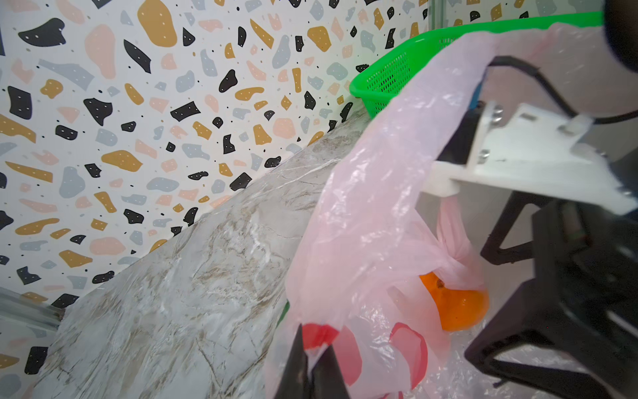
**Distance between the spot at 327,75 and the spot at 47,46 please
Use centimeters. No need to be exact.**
About 51 centimeters.

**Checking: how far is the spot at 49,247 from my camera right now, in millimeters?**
It's about 472 millimeters away.

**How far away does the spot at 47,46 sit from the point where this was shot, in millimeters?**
I'd say 350 millimeters.

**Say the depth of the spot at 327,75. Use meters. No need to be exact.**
The camera is 0.57 meters from the spot at 327,75.

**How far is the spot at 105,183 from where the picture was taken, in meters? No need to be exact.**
Looks like 0.47 meters.

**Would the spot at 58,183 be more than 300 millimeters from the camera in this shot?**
Yes.

